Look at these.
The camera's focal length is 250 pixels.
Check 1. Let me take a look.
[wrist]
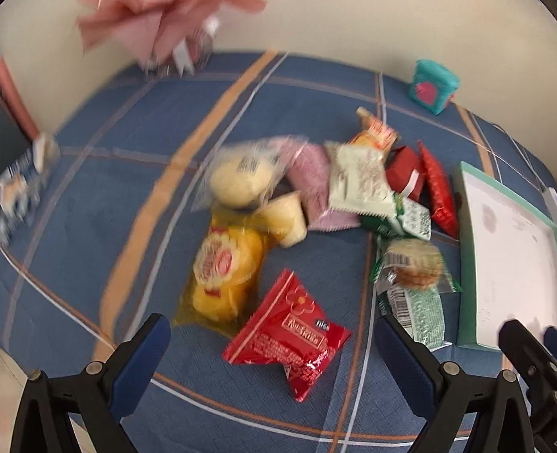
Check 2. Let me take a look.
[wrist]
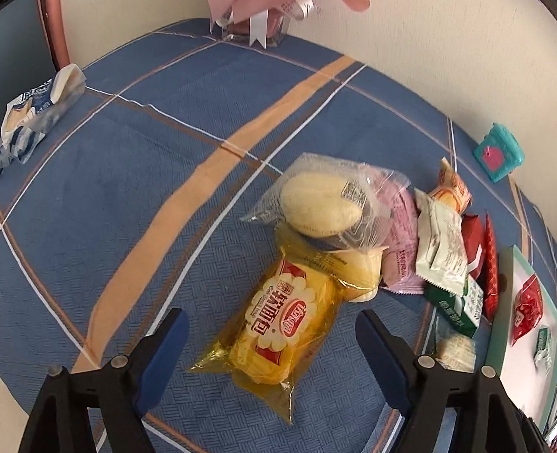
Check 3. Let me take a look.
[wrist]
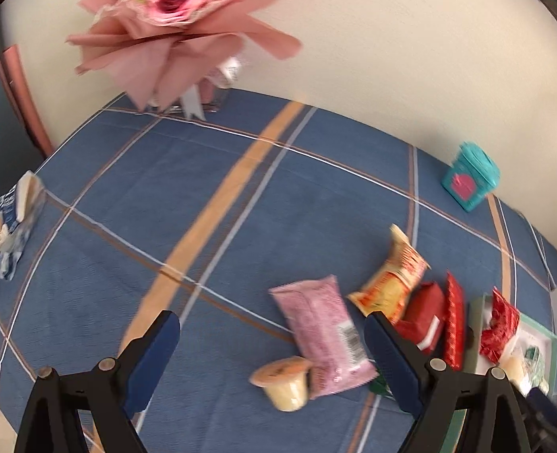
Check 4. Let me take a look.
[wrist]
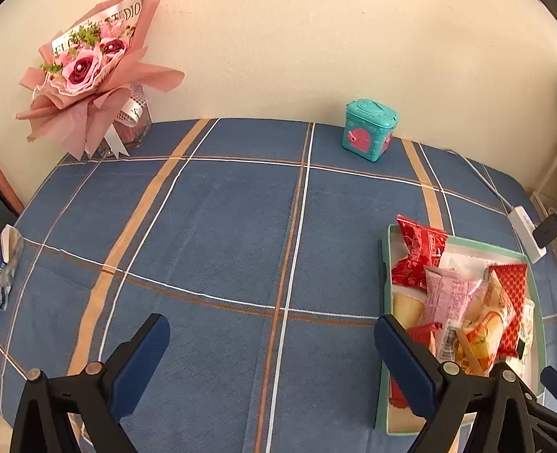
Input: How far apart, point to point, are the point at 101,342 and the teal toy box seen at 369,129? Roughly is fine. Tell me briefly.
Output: Just about 48 centimeters.
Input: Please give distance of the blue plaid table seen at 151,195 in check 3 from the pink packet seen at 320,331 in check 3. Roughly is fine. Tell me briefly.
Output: It comes to 25 centimeters.
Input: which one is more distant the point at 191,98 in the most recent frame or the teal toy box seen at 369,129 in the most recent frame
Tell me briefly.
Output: The point at 191,98 in the most recent frame is farther.
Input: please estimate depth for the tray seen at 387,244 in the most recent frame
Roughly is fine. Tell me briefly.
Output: The camera is 26 centimeters from the tray seen at 387,244 in the most recent frame.
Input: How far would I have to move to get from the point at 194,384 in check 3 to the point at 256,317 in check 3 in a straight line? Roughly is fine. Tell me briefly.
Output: About 8 centimeters.
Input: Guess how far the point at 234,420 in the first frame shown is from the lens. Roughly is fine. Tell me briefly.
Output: The camera is 14 centimeters from the point at 234,420 in the first frame shown.
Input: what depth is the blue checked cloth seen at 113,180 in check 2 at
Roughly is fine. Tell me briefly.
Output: It's about 18 centimeters away.
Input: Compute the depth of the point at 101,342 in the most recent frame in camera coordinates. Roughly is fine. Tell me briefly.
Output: I'd estimate 20 centimeters.
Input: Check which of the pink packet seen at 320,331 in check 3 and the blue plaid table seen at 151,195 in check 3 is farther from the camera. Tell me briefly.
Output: That's the blue plaid table.
